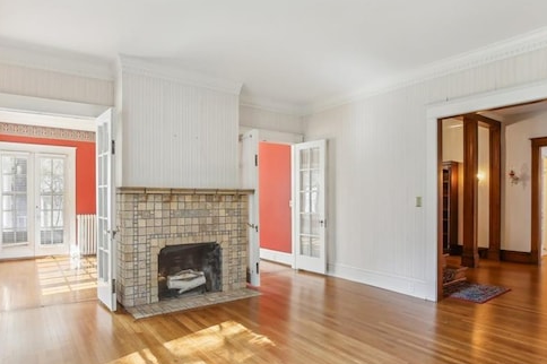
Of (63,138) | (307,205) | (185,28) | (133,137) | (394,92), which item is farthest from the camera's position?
(63,138)

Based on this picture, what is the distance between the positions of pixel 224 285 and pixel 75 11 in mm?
3437

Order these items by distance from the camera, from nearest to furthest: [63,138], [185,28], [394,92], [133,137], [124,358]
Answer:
[124,358] < [185,28] < [133,137] < [394,92] < [63,138]

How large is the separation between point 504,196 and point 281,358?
662 cm

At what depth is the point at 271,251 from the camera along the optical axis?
7254mm

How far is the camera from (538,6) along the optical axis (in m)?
3.32

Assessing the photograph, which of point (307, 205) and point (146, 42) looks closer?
point (146, 42)

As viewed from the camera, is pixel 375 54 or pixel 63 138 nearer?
pixel 375 54

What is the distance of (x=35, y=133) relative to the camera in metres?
7.38

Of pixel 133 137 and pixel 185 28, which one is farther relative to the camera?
pixel 133 137

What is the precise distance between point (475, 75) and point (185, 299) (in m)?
4.22

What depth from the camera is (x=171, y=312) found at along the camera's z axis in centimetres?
383

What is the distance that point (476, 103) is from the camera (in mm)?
4199

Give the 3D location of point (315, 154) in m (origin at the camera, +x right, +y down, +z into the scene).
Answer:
(0.69, -0.45, 6.12)

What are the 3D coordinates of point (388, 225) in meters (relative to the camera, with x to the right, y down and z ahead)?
(1.56, 0.60, 5.06)

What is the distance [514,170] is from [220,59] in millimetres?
6324

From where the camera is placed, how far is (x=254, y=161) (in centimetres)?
526

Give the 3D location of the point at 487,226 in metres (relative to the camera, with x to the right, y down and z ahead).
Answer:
(4.38, 0.93, 7.73)

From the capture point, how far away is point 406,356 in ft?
9.44

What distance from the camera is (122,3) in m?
3.06

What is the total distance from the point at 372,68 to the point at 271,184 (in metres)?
3.38

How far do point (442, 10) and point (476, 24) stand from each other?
0.52 metres

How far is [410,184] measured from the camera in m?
4.82
